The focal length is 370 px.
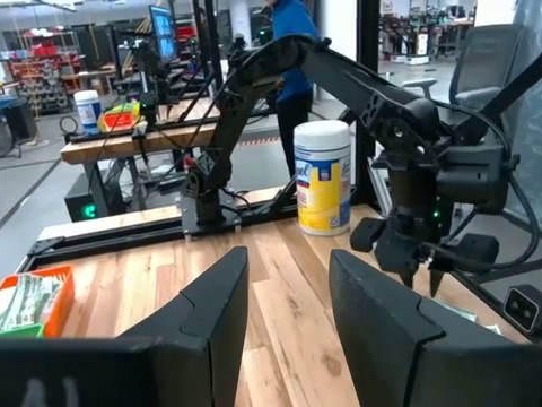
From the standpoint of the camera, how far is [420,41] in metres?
5.282

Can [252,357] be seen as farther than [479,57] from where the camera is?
No

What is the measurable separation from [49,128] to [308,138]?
6039mm

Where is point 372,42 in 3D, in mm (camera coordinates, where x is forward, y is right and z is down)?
(710, 195, -310)

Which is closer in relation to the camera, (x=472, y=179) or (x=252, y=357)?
(x=472, y=179)

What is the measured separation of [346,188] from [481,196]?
0.317 m

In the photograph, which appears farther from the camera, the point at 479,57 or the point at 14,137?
the point at 14,137

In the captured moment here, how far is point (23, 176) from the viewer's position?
3.890 metres

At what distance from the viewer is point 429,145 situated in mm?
419

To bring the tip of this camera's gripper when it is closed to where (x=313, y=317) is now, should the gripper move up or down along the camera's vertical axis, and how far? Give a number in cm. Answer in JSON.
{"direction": "down", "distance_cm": 14.6}

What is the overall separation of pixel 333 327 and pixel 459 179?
25.7 centimetres

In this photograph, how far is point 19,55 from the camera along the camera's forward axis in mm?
4841

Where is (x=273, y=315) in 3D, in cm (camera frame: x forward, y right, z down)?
(54.4, 0.4, 16.7)

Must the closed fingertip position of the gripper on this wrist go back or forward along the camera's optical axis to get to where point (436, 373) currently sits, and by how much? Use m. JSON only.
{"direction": "back", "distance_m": 0.054}

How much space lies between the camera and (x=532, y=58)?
202.7 cm

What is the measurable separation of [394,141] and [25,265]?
2.320 feet

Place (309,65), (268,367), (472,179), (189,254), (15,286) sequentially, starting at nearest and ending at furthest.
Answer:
(472,179), (268,367), (309,65), (15,286), (189,254)

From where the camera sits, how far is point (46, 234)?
826mm

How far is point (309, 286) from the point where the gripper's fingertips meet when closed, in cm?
50.8

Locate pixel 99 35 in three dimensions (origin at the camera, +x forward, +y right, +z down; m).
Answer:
(4.640, -2.204, -2.160)

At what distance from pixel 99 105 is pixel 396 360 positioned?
1971 millimetres

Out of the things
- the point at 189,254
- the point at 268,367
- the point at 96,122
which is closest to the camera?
the point at 268,367

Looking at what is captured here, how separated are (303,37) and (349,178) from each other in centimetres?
29.4

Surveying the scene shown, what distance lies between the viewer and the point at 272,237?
0.752 m

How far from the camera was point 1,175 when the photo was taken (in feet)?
13.085

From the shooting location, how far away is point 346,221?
735 millimetres

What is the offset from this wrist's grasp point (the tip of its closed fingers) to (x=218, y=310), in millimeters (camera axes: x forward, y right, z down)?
(-42, -17, 0)
